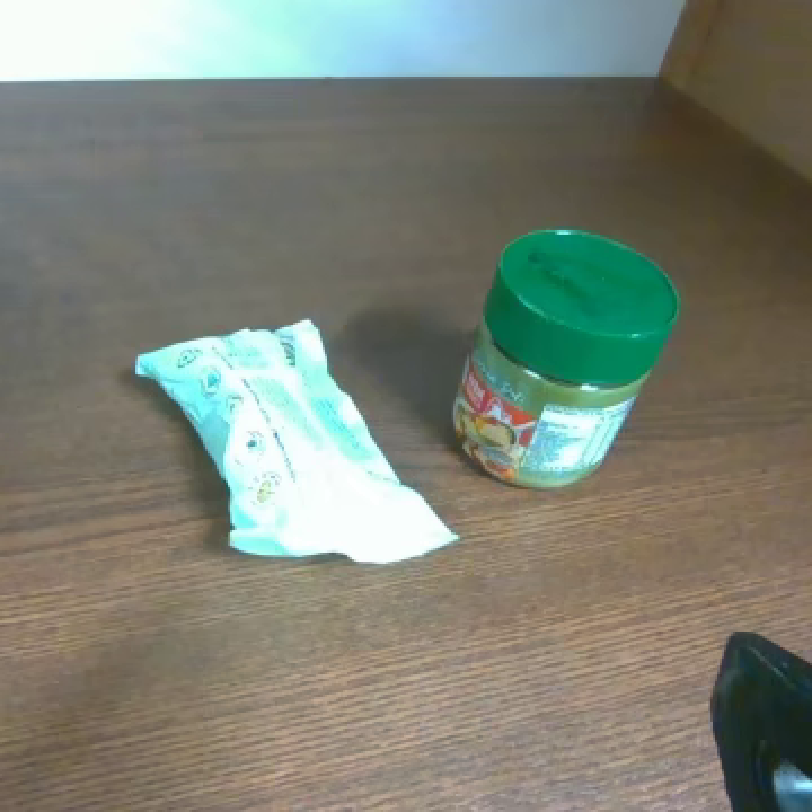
Question: Which side edge of the image does the green-lidded jar fail to be nearer to than the packet near (325, 499), left or right?
A) right B) left
Answer: B) left

Question: If this photo were printed on thin paper and viewed through the back against a light, would the green-lidded jar appear to the right or left of the packet near (325, 499)?
A) right B) left
Answer: B) left

Question: With y pointing up, when moving the mouse from the green-lidded jar to the packet near (325, 499), is the vertical offset positive or negative?
A) positive B) negative
Answer: B) negative

